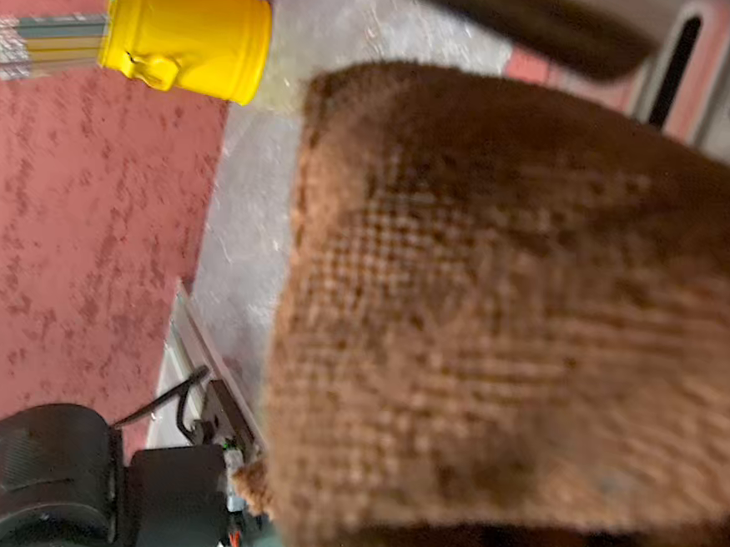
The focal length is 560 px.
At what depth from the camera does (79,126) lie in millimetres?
595

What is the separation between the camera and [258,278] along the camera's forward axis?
447 mm

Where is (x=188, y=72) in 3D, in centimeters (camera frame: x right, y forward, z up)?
(-14.3, 48.6, 15.9)

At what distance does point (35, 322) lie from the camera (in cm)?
63.3

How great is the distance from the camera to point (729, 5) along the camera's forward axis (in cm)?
9.8

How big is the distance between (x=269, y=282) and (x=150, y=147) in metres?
0.284

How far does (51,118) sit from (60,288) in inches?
6.24

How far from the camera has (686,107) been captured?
0.105m

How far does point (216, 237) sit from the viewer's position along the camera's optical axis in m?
0.569

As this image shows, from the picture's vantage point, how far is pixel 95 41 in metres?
0.462

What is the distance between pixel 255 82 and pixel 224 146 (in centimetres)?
9.5

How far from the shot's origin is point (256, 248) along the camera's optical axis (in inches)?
18.07

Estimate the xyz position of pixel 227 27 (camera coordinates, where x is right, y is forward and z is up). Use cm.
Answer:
(-11.1, 47.6, 19.3)

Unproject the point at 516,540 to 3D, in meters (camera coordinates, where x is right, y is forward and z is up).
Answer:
(0.018, 0.068, -0.029)

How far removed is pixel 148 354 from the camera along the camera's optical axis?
69.0 centimetres
